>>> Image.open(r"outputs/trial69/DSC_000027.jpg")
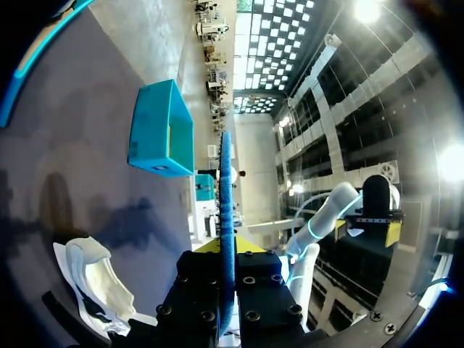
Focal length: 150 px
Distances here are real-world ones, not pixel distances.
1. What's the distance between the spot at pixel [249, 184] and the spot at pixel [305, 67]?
7.55 metres
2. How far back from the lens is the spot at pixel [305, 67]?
6.03 metres
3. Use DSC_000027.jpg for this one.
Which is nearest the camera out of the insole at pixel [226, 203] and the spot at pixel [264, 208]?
The insole at pixel [226, 203]
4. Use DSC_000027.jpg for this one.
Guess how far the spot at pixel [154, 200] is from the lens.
0.56 metres
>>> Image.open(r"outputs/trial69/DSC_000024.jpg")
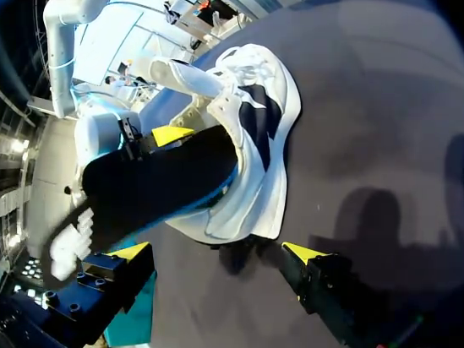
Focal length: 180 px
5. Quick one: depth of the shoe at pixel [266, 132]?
0.17 metres
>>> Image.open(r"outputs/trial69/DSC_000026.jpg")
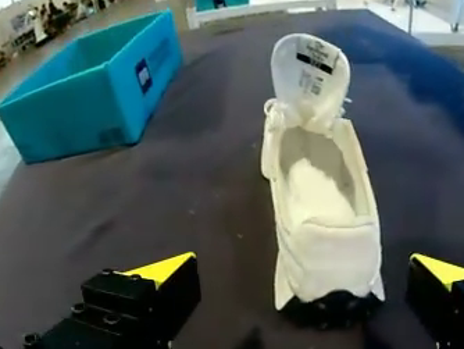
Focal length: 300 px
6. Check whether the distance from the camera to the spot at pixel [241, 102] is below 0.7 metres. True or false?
True
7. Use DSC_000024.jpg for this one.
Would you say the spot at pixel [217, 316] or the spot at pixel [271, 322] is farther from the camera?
The spot at pixel [217, 316]
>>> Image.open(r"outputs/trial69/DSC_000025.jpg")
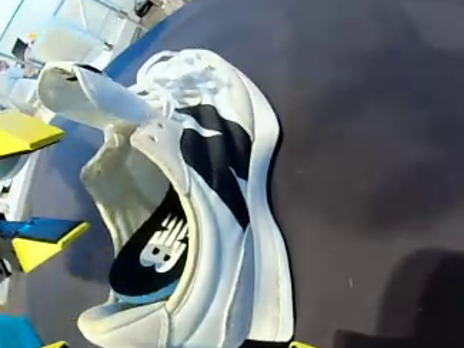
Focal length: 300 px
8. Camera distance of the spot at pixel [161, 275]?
0.15 metres
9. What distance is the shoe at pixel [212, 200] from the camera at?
0.16 metres
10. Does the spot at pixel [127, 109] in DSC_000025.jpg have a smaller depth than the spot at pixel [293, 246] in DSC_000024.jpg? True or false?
False
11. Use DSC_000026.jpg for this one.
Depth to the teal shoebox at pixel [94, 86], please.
0.39 metres
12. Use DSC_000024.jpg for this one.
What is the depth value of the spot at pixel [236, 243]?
0.23 metres
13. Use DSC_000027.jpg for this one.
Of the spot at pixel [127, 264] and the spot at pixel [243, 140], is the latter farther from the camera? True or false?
True
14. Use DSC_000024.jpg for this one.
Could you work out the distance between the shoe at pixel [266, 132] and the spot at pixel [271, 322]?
0.22 metres
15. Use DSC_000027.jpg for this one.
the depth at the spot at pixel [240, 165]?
8.85 metres
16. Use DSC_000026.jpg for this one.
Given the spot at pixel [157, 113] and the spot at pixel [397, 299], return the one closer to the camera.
The spot at pixel [397, 299]
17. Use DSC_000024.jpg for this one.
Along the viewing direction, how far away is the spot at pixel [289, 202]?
0.19 metres
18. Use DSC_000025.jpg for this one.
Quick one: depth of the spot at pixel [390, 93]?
0.19 metres
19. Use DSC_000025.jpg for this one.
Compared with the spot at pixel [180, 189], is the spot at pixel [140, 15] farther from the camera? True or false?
True
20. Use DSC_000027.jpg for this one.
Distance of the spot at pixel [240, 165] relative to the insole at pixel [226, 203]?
8.81 metres
